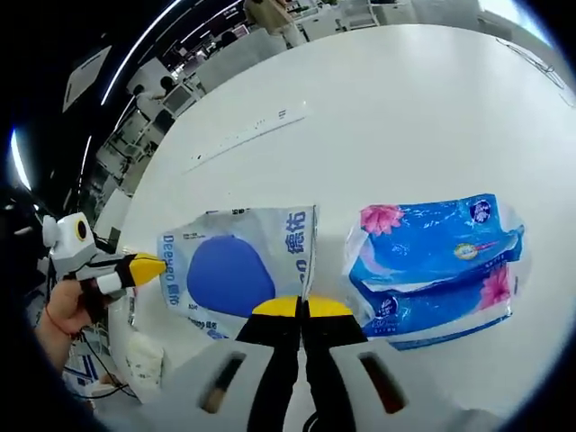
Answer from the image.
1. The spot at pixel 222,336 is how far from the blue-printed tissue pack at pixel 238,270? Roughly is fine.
3 inches
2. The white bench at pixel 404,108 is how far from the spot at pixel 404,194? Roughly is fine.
5 inches
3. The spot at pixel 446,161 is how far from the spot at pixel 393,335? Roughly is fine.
6 inches
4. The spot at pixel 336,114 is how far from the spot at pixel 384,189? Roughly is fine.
5 inches
